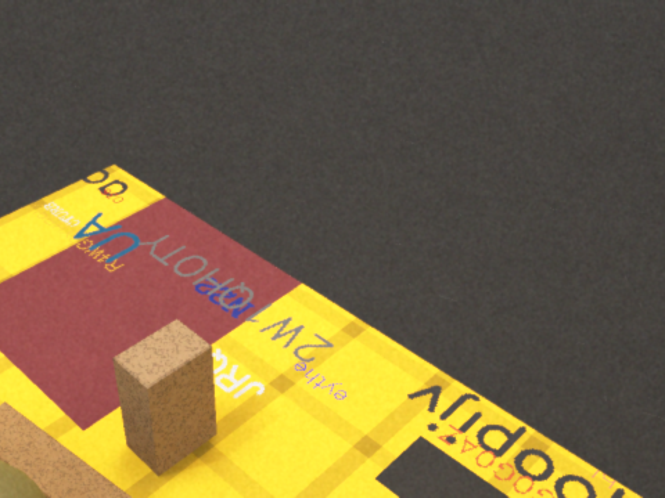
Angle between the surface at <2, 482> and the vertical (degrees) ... 53
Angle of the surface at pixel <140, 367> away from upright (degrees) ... 89
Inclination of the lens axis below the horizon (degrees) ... 38
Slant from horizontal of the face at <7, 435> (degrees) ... 0
